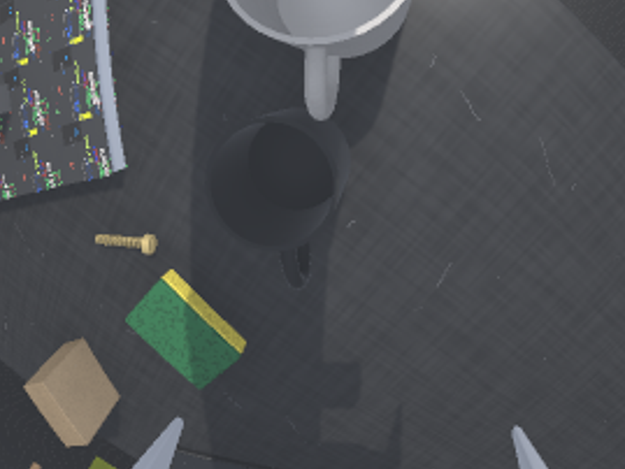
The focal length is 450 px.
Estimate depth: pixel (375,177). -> approximately 297 mm
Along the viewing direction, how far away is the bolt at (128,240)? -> approximately 331 mm
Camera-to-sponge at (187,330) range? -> approximately 333 mm
